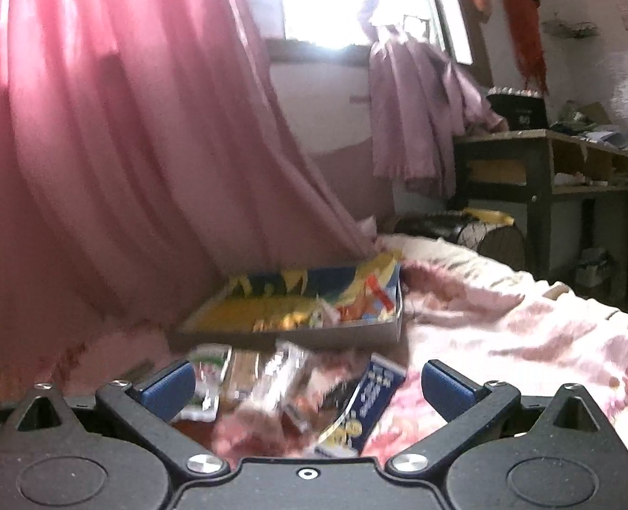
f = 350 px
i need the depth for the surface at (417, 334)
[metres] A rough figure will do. 0.47 m
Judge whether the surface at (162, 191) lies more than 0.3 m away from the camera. yes
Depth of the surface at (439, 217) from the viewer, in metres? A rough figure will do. 0.79 m
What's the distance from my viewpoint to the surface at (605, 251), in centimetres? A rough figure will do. 135 cm
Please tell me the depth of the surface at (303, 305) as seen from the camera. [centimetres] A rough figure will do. 61 cm
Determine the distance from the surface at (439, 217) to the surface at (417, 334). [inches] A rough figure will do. 16 in
